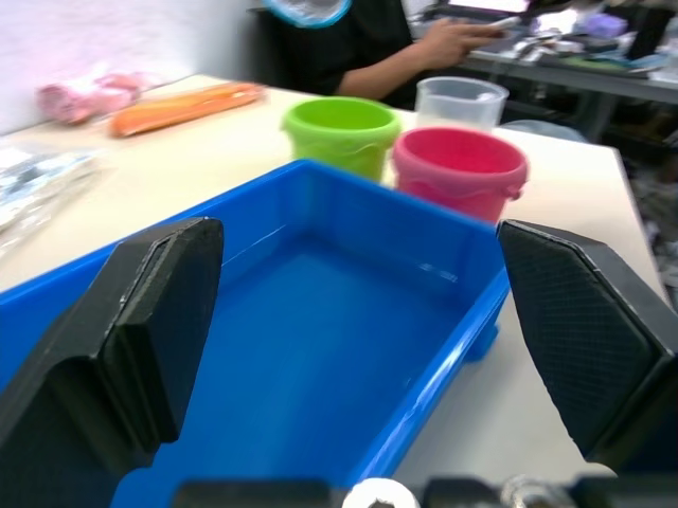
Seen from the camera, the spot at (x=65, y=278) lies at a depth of 21.7 centimeters.
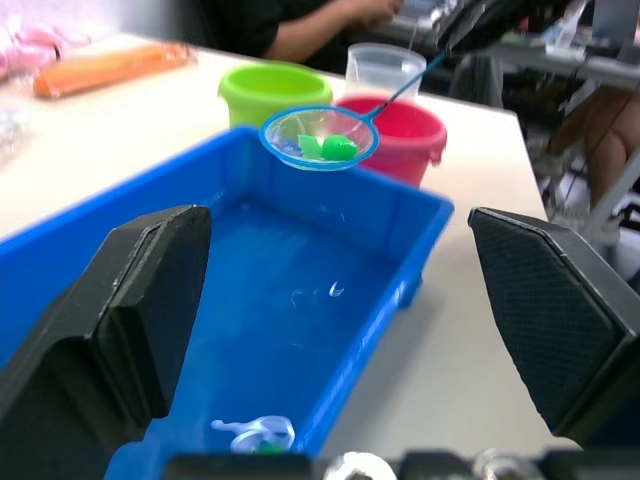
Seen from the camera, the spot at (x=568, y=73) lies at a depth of 104.5 centimeters.
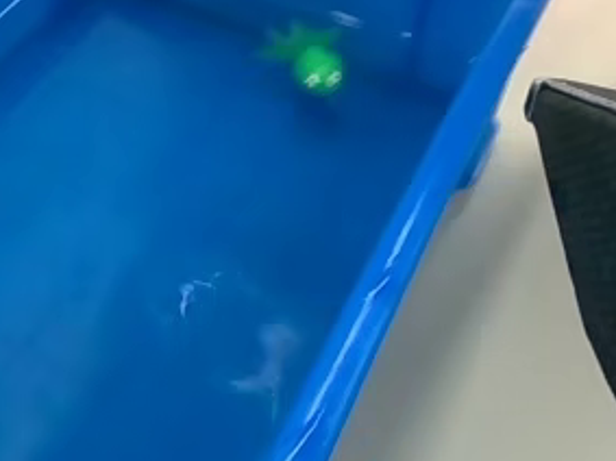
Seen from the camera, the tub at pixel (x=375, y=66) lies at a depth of 31.6 centimeters.
